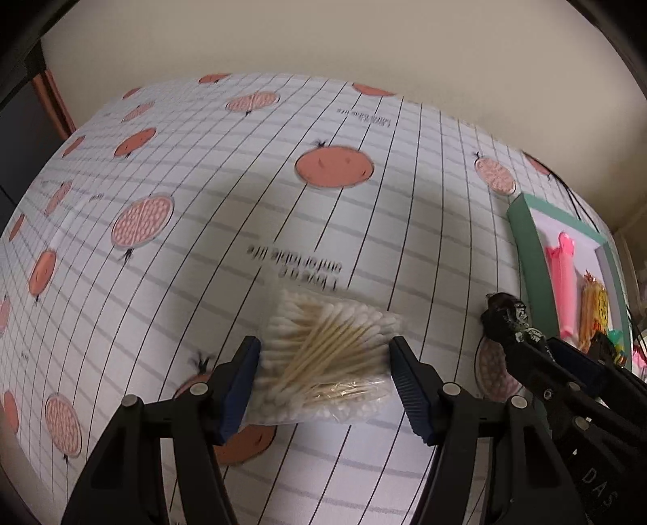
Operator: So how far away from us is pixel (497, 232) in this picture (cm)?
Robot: 18.7 cm
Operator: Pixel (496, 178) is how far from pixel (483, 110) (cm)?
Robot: 18.0 cm
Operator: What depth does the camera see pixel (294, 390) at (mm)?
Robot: 96 mm
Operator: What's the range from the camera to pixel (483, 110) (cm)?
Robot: 27.6 cm
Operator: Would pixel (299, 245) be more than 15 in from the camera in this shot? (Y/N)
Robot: N
